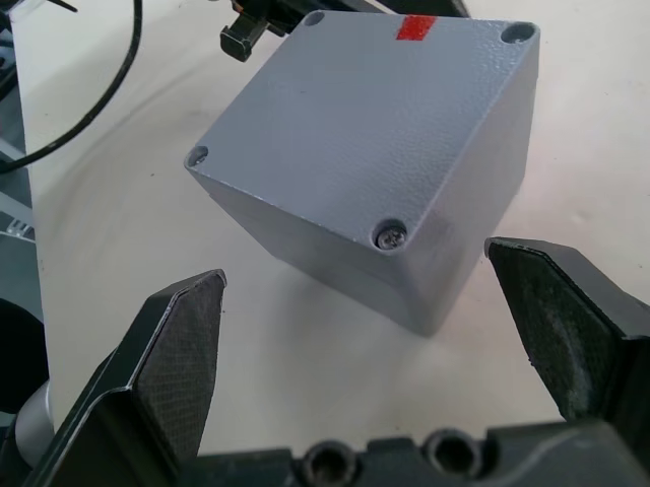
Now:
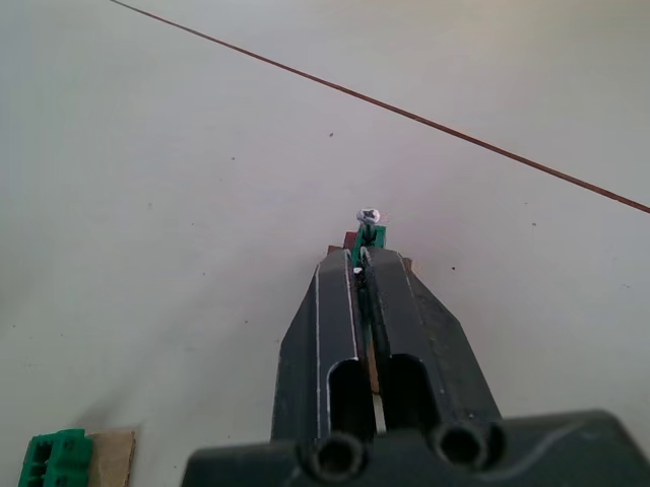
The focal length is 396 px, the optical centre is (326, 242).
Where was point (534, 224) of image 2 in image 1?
out of view
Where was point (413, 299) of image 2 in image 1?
on the gripper
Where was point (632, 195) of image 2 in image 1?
out of view
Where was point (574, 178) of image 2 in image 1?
out of view
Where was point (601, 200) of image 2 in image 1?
out of view
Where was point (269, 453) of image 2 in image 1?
on the gripper
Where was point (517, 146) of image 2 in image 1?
out of view
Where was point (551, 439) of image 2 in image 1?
on the gripper
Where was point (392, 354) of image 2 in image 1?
on the gripper
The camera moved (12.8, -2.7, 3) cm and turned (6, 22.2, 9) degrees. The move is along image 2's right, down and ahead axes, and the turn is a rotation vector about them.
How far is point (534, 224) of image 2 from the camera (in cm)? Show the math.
In image 1: out of view, so can't triangulate
Depth ≈ 16.0 cm
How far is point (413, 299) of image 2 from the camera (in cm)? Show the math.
In image 1: it moves with the camera, so can't triangulate
Depth ≈ 7.1 cm
